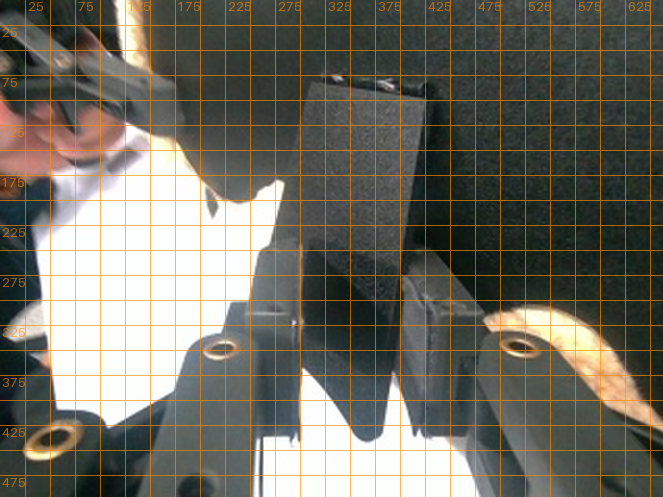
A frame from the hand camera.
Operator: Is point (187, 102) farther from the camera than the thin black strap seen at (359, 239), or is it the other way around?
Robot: Point (187, 102).
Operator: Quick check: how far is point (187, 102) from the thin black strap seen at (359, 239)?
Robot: My estimate is 4.7 inches.
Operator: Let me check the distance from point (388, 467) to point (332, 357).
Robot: They're about 1.7 inches apart.
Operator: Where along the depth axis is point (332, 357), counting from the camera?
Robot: Roughly 3.7 inches from the viewpoint.
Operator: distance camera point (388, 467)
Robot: Point (388, 467) sits about 4.6 inches away.
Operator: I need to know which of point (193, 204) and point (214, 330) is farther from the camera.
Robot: It would be point (193, 204).
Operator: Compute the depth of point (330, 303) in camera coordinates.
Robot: Maybe 3.9 inches.
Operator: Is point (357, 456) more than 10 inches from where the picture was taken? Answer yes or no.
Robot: no
